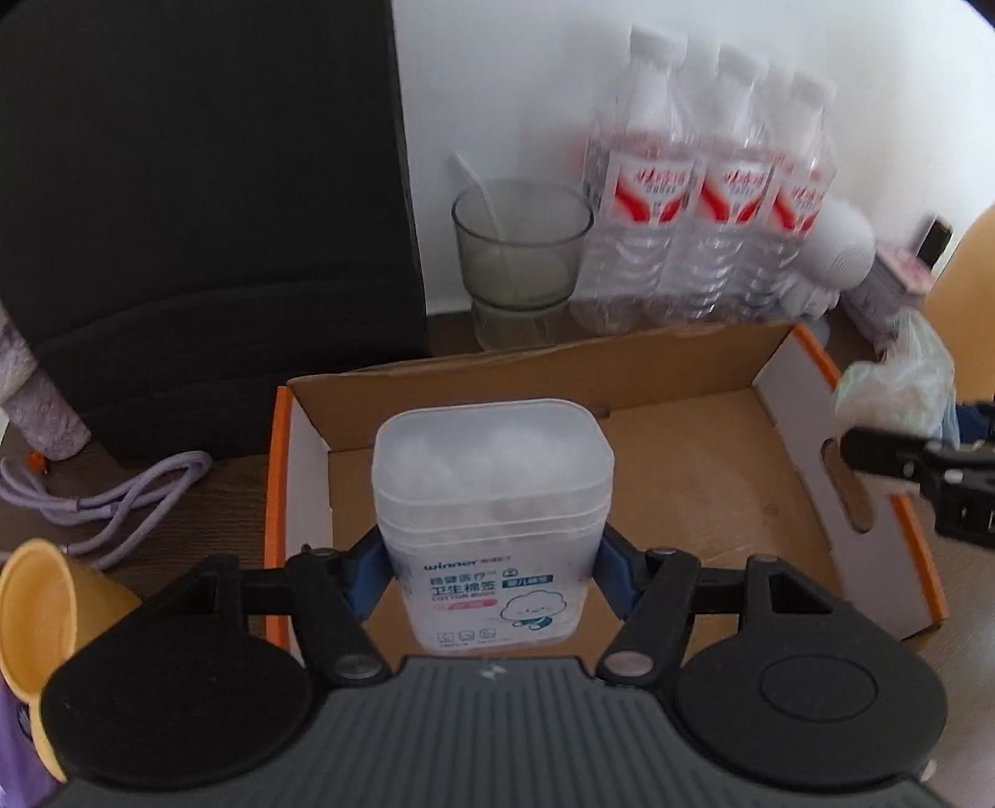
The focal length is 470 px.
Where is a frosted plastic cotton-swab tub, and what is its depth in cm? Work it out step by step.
Pixel: (491, 516)
Edge pixels: (383, 536), (607, 517)
Apparent size = sqrt((607 - 383)^2 + (536 - 517)^2) = 225 px
Physical size: about 5.7 cm
Distance = focal length * physical size / apparent size = 470 * 5.7 / 225 = 11.9 cm
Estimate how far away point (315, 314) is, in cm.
21.2
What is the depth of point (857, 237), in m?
0.27
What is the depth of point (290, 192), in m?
0.16
